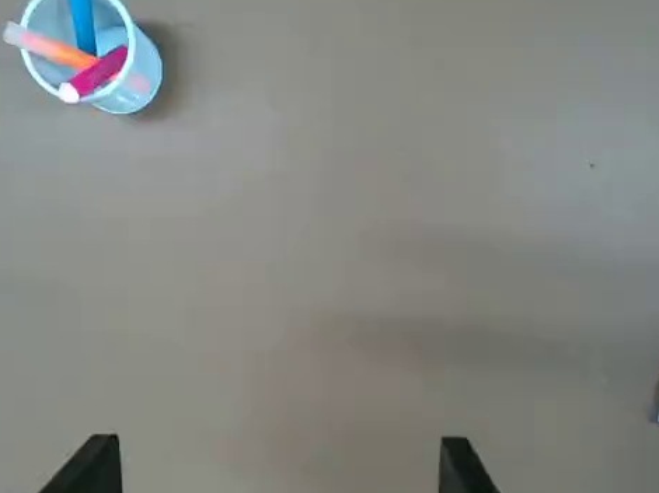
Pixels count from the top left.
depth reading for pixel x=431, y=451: 58 cm
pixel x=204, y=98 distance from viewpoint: 53 cm
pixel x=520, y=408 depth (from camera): 58 cm
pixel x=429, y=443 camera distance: 58 cm
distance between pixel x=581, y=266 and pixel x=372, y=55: 30 cm
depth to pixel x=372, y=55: 53 cm
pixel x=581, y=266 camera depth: 56 cm
